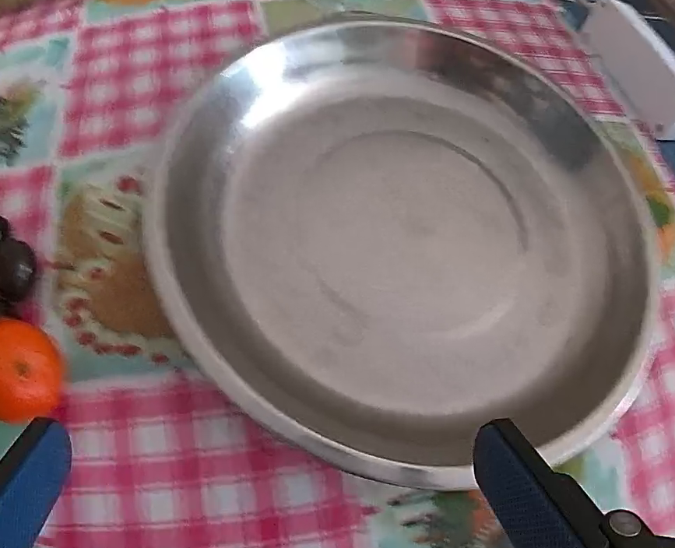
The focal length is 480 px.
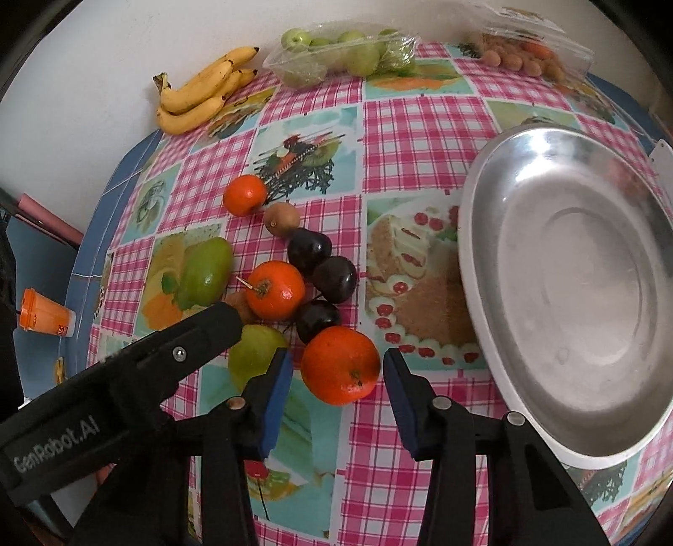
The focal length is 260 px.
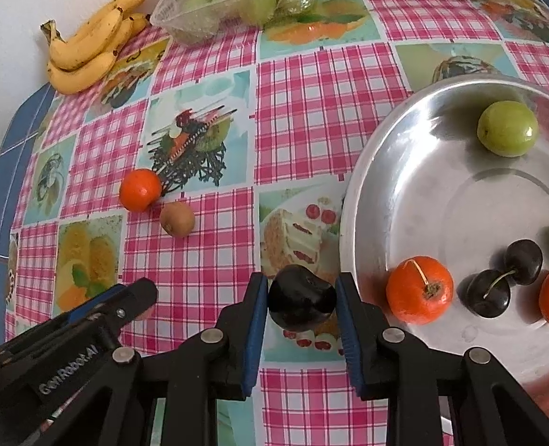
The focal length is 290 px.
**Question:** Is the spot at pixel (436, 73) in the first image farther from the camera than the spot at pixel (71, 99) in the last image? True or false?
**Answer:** False

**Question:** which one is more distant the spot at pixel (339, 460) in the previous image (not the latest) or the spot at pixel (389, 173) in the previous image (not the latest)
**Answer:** spot at pixel (389, 173) in the previous image (not the latest)

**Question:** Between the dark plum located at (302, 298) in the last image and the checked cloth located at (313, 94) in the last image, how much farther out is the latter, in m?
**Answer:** 0.101

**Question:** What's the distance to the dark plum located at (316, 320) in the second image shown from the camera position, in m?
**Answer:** 0.140

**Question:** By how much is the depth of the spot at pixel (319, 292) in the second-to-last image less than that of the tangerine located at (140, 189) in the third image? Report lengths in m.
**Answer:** 0.036

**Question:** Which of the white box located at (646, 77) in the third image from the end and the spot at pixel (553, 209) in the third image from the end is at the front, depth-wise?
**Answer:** spot at pixel (553, 209) in the third image from the end

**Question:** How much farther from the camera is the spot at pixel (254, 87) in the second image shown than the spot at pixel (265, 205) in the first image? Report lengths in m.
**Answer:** 0.094

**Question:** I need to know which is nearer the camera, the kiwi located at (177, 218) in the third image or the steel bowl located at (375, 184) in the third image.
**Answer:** steel bowl

